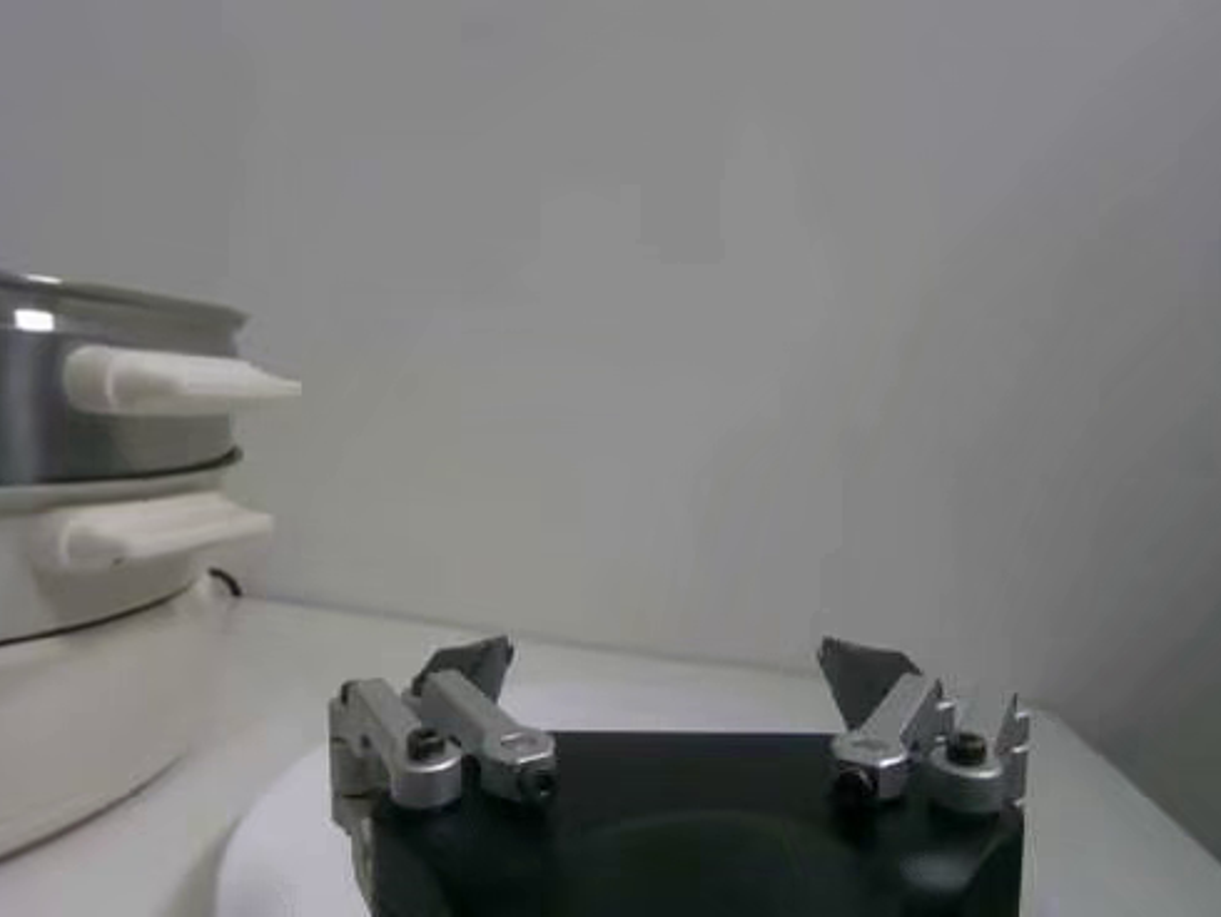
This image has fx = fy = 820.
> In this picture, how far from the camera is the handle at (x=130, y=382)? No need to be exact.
289 mm
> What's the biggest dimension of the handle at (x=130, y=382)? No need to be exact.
85 mm
